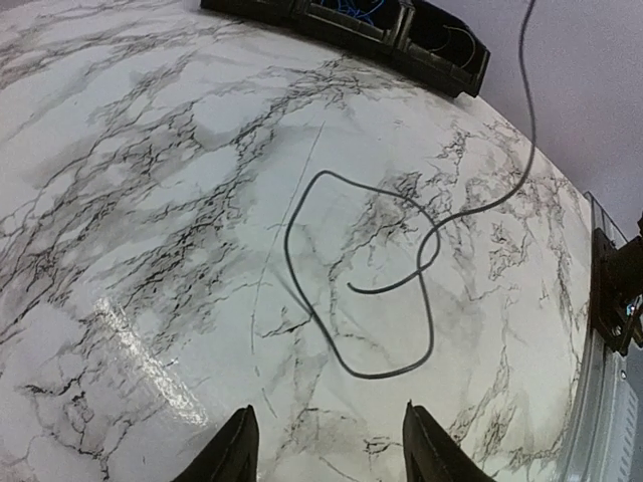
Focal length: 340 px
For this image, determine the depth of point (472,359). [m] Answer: about 0.183 metres
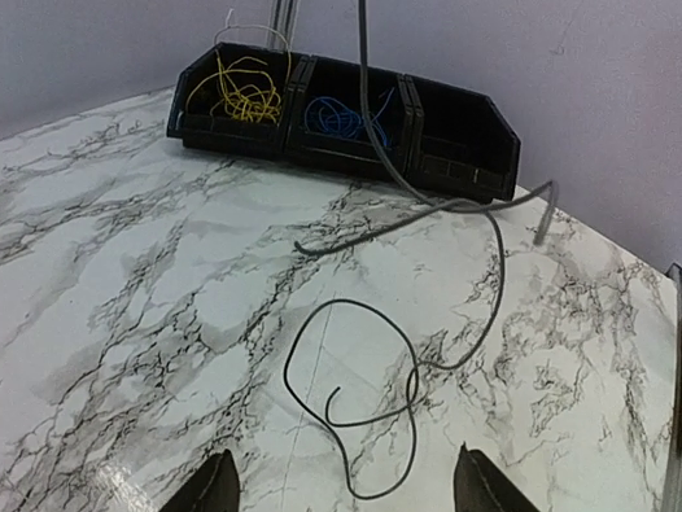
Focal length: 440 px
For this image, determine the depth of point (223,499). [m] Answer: about 0.082 metres
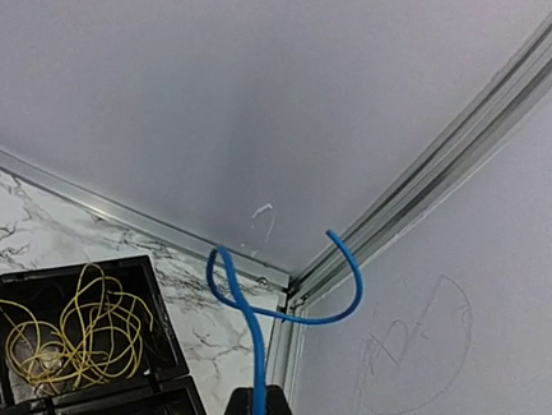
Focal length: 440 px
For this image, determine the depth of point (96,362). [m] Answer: about 0.390 metres
